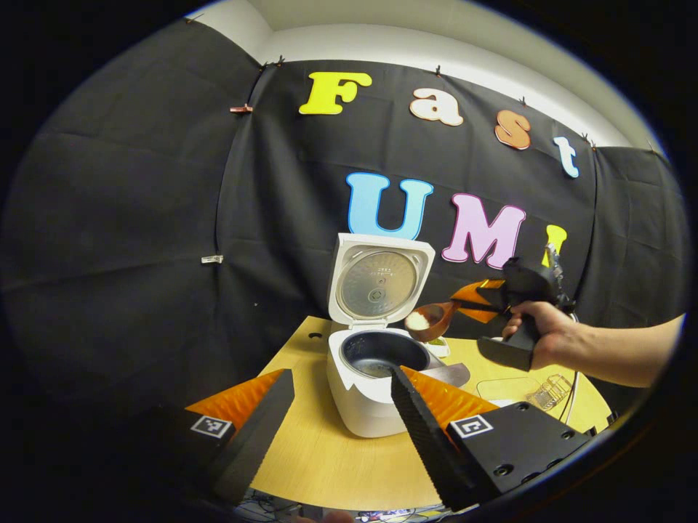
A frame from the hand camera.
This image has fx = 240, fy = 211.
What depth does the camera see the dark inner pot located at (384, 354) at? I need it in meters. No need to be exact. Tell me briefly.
Depth: 0.57 metres.
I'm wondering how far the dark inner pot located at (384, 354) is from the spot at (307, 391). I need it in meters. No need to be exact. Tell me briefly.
Around 0.23 metres.
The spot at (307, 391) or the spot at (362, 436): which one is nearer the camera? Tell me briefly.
The closer one is the spot at (362, 436).
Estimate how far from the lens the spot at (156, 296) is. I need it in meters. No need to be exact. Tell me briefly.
Maybe 0.55 metres.
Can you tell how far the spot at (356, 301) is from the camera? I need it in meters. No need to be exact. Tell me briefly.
It's roughly 0.55 metres from the lens.
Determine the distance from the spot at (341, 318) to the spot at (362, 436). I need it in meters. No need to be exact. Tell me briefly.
Estimated: 0.32 metres.
